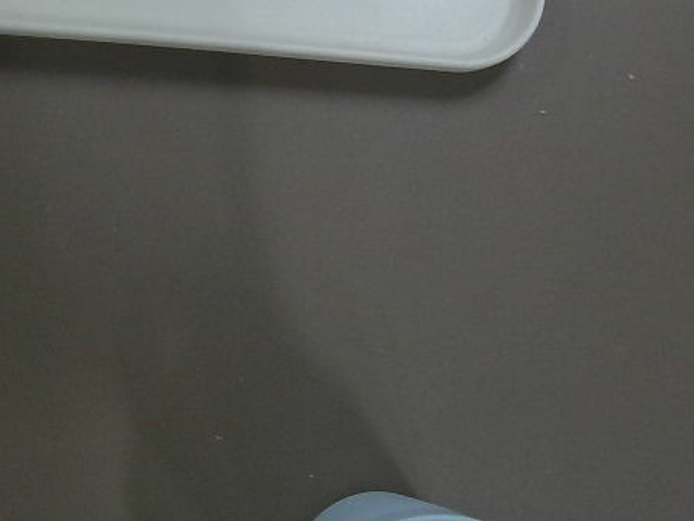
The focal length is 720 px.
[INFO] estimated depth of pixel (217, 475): 24.1 centimetres
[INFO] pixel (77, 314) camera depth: 23.9 centimetres
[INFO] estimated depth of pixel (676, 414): 26.9 centimetres
